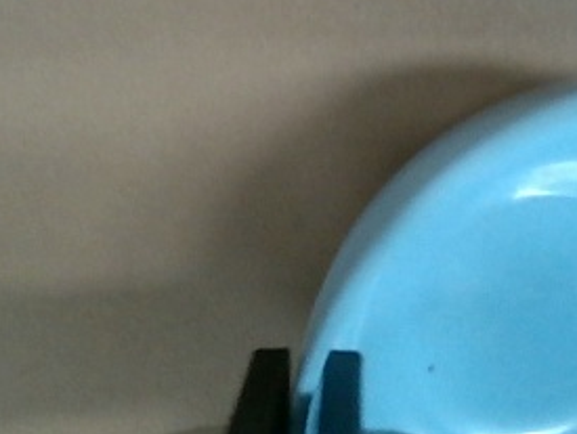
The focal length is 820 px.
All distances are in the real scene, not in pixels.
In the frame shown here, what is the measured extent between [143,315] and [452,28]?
0.090 m

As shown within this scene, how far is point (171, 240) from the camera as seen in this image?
17.5 cm

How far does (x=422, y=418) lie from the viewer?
0.190 metres

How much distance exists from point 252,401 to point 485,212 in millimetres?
67

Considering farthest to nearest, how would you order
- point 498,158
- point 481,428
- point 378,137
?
point 481,428 > point 378,137 > point 498,158

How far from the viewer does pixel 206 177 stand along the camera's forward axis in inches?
6.70

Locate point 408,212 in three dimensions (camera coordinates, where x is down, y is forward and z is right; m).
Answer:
(-0.001, 0.144, 0.021)

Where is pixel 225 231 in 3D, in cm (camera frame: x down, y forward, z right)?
(0.3, 17.5, -1.3)

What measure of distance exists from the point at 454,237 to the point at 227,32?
0.066 meters

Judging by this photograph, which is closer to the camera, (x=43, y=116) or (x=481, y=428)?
(x=43, y=116)

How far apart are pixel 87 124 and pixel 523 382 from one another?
0.376 feet

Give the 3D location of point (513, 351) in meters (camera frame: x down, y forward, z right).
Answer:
(0.031, 0.189, 0.052)

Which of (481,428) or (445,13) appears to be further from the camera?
(481,428)

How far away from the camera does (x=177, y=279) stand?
178 millimetres

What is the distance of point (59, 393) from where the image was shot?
0.186m

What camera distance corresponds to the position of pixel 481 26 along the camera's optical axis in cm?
16.6

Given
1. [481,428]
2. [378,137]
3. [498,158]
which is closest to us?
[498,158]

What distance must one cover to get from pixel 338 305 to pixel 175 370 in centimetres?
5.7

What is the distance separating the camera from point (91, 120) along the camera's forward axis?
163 mm

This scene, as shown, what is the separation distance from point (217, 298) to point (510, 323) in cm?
6.7

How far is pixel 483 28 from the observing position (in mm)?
167

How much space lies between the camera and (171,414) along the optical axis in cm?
19.1
